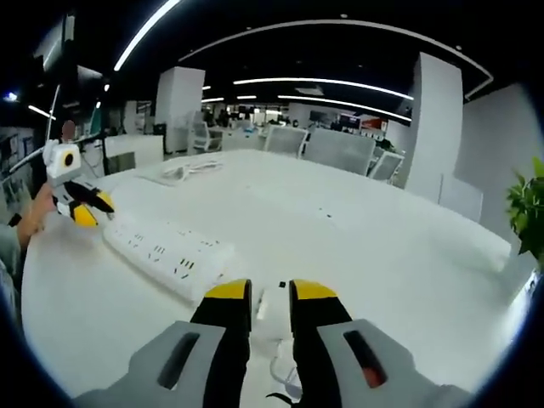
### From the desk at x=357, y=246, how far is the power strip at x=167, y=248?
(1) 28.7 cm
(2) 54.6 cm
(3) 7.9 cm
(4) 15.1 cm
1

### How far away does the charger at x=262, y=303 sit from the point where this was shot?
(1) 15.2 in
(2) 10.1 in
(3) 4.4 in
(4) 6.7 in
4

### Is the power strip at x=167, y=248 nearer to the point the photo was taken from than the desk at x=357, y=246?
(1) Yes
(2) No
1

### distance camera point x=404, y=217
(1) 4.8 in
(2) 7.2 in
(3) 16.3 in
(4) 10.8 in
3

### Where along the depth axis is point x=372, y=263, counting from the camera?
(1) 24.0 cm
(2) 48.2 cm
1

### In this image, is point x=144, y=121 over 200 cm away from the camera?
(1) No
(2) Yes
2

